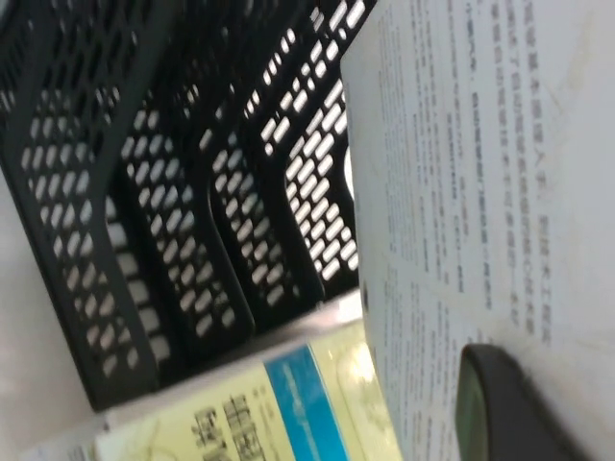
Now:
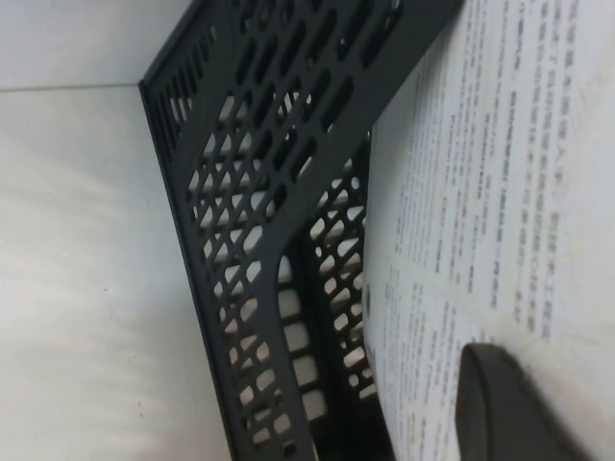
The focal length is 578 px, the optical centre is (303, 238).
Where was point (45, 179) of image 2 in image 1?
out of view
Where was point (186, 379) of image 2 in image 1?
[45, 326]
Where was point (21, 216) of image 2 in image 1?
out of view
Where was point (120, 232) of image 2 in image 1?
out of view
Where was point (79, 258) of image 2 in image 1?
out of view
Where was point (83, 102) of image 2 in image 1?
out of view
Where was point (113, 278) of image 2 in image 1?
out of view
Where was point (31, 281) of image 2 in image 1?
out of view
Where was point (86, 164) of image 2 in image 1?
out of view
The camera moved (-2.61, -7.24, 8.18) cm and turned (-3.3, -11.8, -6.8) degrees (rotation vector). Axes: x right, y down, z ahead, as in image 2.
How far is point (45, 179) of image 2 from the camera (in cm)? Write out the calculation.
Match in image 1: out of view, so can't triangulate
Depth by eye ~ 37.9 cm
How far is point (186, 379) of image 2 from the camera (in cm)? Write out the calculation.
Match in image 1: (45, 326)
Lens distortion: small
Corrected for the turn = (45, 326) rotated by (3.3, 11.8, 6.8) degrees = (172, 265)
Parallax in y = 265 - 379 = -114 px
Pixels from centre = 265 - 238 = 27 px
Depth = (focal length * move down - pixels from centre * move ahead) / parallax = (578 * (-7.24) - 27 * 8.18) / (-114) = (-4184.72 - 220.86) / (-114) = -4405.58 / (-114) = 38.6 cm
